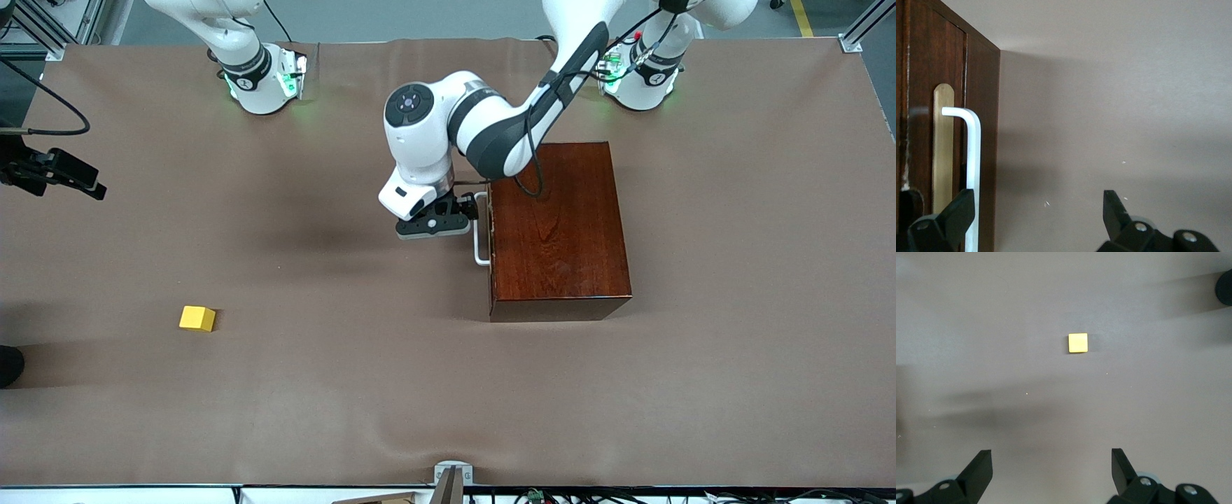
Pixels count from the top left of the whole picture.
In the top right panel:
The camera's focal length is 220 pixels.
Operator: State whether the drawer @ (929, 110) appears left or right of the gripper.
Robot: Left.
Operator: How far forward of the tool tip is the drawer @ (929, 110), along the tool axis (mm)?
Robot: 22 mm.
